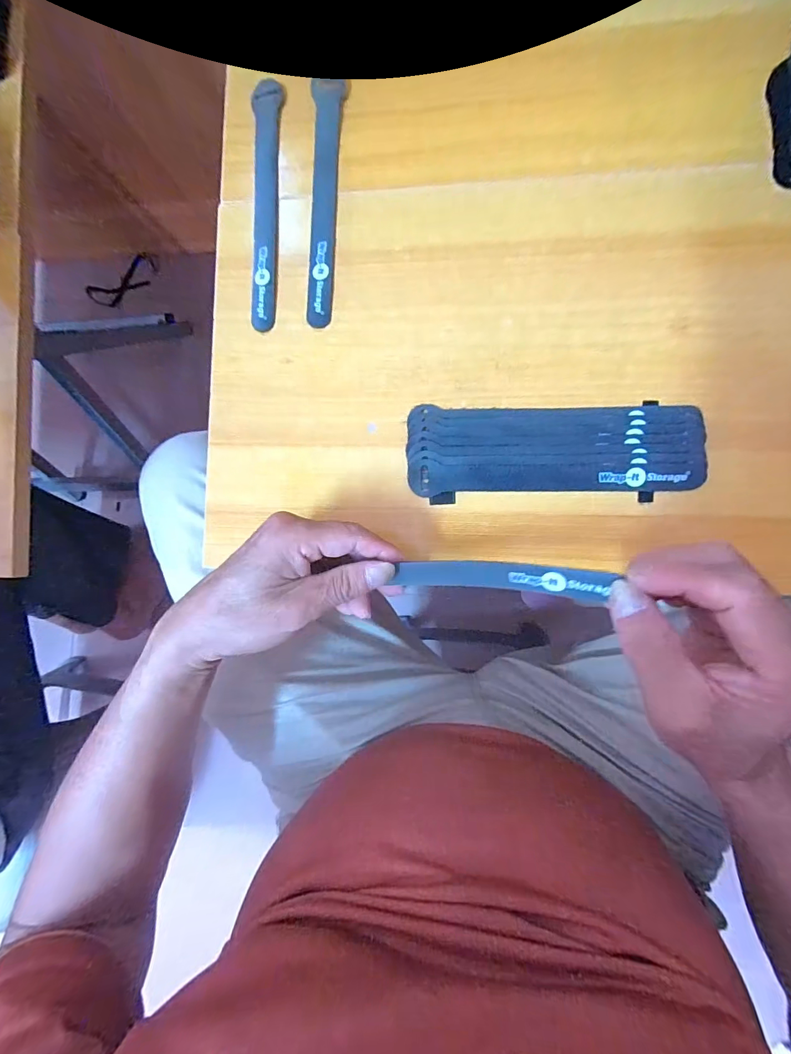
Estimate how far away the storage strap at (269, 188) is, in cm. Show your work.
Edges: (269, 79), (267, 332)
Physical size ≈ 20.2 cm
Size in the image = sqrt((269 - 267)^2 + (332 - 79)^2) = 253 px
Focal length ≈ 420 px
Depth = focal length * physical size / size in the image = 420 * 20.2 / 253 = 33.5 cm
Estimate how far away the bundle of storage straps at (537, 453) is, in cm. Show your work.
Edges: (405, 457), (706, 451)
Physical size ≈ 21.7 cm
Size in the image = sqrt((706 - 405)^2 + (457 - 451)^2) = 301 px
Depth = focal length * physical size / size in the image = 420 * 21.7 / 301 = 30.3 cm
